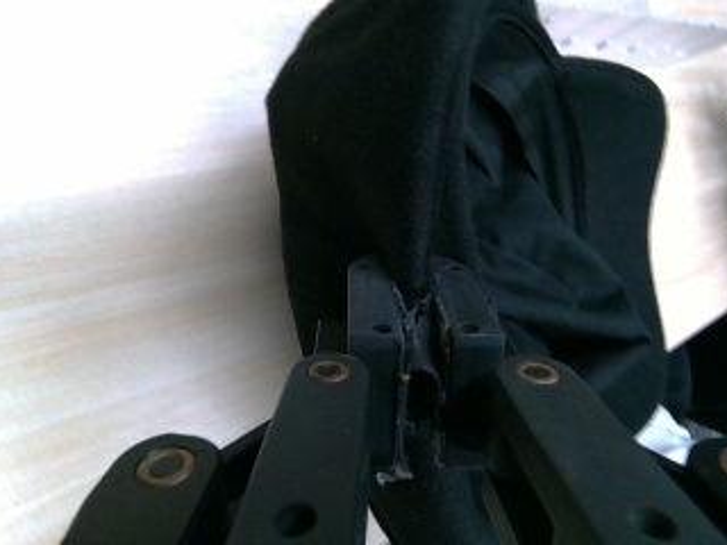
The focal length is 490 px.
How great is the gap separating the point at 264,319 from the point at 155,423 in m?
0.06

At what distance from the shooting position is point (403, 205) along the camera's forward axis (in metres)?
0.10

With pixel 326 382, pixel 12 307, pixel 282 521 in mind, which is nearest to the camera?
pixel 282 521

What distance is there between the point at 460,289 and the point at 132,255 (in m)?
0.14

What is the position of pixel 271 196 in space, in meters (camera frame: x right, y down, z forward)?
(-0.040, -0.033, 0.213)

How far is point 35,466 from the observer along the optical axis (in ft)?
0.53

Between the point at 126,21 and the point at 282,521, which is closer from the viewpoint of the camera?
the point at 282,521

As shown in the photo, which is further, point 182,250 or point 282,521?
point 182,250

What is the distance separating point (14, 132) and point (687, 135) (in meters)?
0.48

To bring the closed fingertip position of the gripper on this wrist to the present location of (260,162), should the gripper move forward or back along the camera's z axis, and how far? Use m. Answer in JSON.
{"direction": "forward", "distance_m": 0.100}

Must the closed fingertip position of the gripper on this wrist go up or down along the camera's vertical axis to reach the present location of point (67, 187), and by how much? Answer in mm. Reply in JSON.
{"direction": "up", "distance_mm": 32}

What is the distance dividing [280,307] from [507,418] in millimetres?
154

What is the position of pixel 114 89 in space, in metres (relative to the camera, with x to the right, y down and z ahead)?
(-0.093, -0.068, 0.183)

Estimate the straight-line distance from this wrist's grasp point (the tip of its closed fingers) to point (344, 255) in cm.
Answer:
2.7

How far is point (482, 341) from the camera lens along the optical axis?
3.15 inches

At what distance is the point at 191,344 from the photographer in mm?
191

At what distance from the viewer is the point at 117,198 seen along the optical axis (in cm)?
18.1

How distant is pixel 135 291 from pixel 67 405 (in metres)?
0.04

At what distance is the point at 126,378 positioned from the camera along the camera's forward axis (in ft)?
0.58

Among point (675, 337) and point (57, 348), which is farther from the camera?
point (675, 337)

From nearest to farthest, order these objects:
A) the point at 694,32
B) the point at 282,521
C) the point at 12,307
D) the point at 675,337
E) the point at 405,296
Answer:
1. the point at 282,521
2. the point at 405,296
3. the point at 12,307
4. the point at 694,32
5. the point at 675,337

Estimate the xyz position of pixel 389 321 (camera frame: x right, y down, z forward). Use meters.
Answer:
(0.005, 0.009, 0.087)

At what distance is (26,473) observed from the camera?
0.16 meters

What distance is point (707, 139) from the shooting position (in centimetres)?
45.0

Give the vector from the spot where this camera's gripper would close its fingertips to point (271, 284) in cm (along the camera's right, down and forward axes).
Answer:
(-4.9, 0.3, 9.9)

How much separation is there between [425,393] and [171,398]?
13.0 centimetres

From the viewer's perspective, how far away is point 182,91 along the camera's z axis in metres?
0.20
